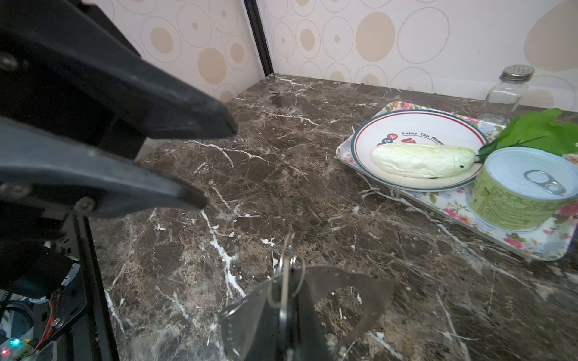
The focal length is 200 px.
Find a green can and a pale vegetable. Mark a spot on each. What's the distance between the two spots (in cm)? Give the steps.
Green can: pixel (526, 181), depth ≈ 21.6 cm
Pale vegetable: pixel (416, 161), depth ≈ 28.8 cm
Difference in the image plane ≈ 7.8 cm
Depth difference = 28.8 - 21.6 = 7.2 cm
Straight-line distance = √(difference in the image plane² + depth difference²) = √(7.8² + 7.2²) = 10.6 cm
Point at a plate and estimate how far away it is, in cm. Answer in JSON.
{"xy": [418, 127], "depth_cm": 38.3}
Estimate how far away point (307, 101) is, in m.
0.579
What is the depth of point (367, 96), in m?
0.524
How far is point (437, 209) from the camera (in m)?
0.269
